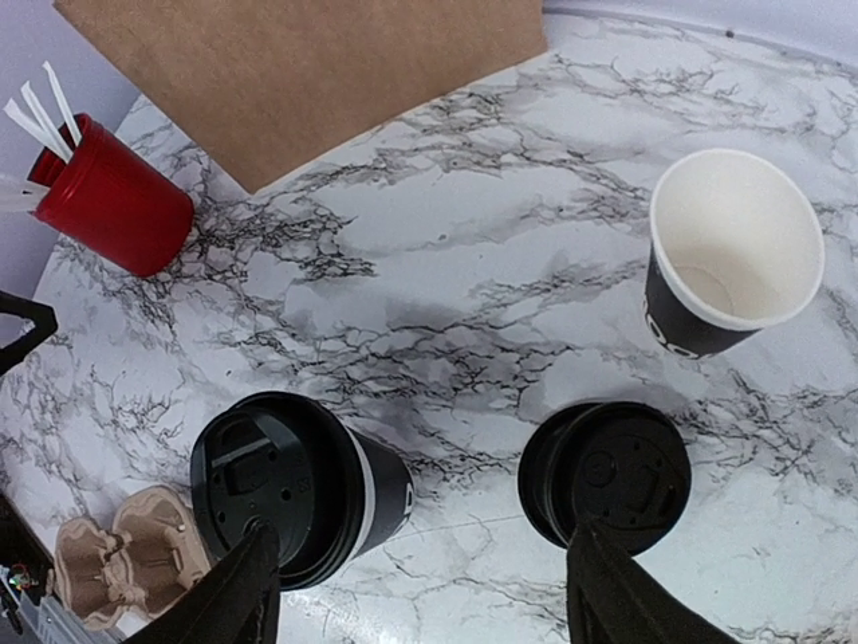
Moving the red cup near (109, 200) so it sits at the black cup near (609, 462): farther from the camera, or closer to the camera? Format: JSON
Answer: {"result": "closer"}
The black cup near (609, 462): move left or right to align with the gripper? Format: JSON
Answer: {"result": "left"}
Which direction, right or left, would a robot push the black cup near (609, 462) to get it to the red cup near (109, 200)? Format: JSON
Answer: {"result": "left"}
